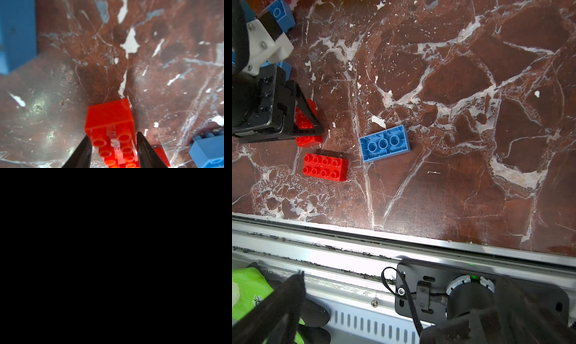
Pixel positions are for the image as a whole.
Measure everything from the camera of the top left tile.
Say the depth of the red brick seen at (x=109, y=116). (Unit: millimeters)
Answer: That's 63 millimeters.
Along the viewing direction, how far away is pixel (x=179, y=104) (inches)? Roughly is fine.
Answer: Its depth is about 3 inches.
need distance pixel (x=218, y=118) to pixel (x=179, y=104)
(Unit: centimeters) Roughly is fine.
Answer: Around 6 centimeters, point to point.
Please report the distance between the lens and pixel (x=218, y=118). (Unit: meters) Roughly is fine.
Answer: Around 0.10 meters.
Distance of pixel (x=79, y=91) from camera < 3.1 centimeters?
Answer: no
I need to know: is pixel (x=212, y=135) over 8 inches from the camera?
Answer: no
